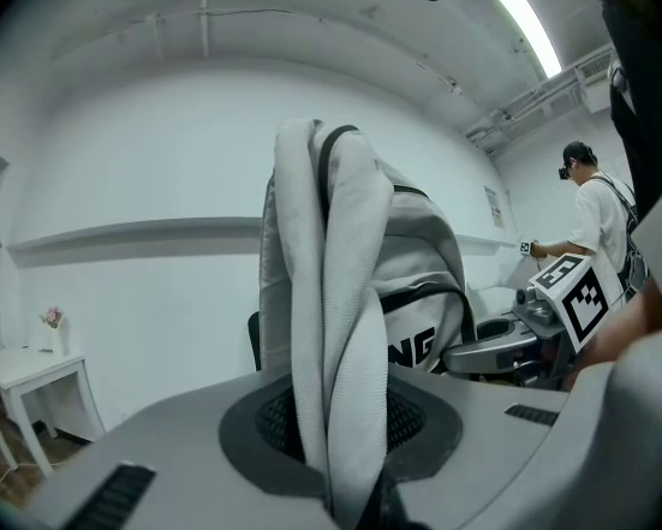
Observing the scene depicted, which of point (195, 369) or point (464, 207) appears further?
point (464, 207)

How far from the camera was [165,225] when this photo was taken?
0.68 m

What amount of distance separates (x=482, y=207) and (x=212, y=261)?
8.142 feet

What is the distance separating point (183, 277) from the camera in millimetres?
761

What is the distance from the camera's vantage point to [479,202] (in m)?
1.61

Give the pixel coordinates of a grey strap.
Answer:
[337, 385]

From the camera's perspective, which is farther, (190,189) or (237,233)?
(237,233)

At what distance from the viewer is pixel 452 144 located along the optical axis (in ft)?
5.25

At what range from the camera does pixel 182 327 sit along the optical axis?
0.73 meters

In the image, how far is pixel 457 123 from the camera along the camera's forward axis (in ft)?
5.38

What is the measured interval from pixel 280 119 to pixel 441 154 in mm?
1483

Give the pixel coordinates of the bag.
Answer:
(427, 290)

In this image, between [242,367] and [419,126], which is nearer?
[242,367]

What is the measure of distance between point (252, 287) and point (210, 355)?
0.41 meters

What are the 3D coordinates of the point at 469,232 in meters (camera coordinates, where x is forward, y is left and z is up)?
(1.431, -1.273, 0.310)

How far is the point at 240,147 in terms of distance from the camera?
791 millimetres

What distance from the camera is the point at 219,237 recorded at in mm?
853

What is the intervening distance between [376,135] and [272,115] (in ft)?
2.38

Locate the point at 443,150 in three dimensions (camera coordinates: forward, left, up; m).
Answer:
(1.483, -1.124, 1.154)
